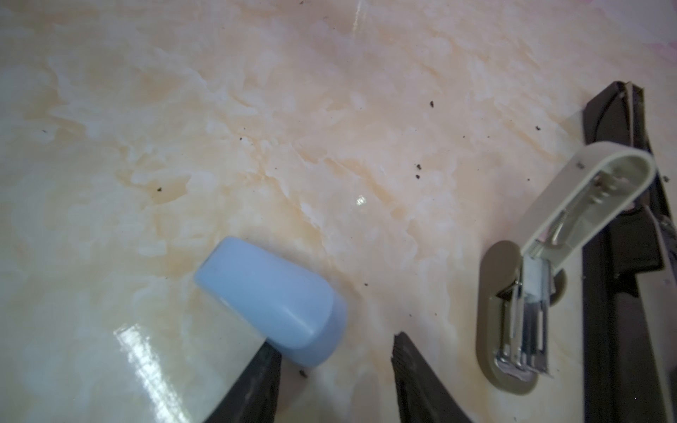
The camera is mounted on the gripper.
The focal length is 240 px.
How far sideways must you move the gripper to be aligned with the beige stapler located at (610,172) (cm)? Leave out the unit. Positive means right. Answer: +11.1
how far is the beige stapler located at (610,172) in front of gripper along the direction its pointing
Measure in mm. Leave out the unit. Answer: 29
